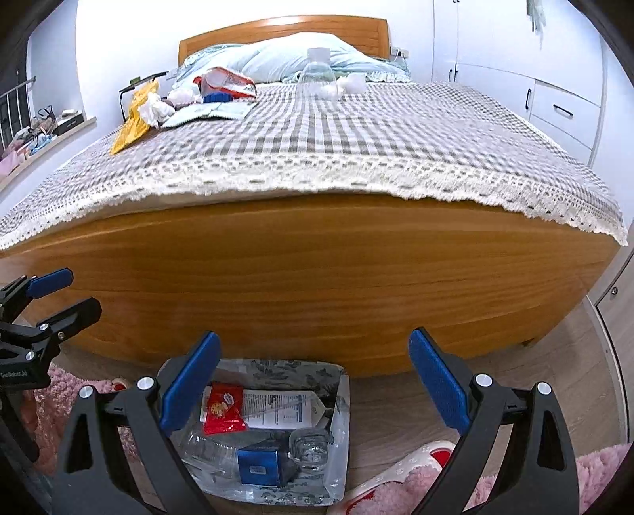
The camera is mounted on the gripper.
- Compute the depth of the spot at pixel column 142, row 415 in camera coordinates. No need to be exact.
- 2in.
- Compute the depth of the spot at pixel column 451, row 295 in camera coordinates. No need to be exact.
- 9in.
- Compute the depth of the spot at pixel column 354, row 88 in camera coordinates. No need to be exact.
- 15in.
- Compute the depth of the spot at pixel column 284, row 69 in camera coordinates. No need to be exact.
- 37in.
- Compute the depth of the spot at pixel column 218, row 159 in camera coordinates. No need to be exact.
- 6in.
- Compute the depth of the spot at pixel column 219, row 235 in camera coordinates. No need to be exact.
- 7in.
